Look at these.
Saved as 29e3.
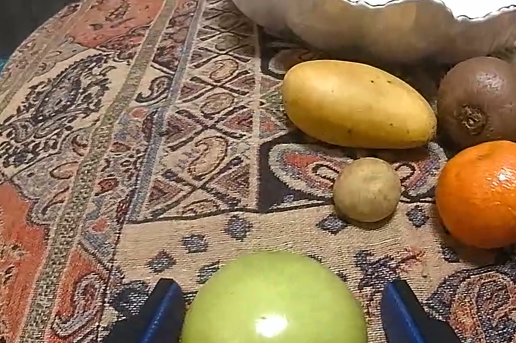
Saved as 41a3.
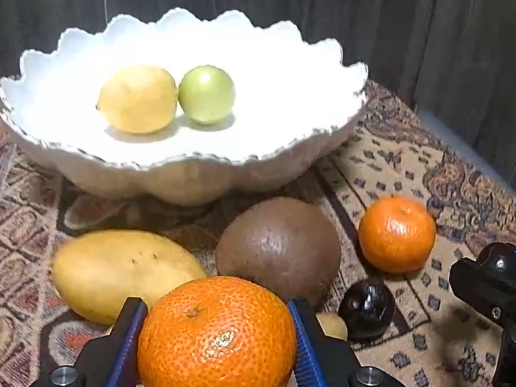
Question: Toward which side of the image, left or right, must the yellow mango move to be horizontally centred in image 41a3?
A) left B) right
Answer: B

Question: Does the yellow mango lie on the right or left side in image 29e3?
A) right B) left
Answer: A

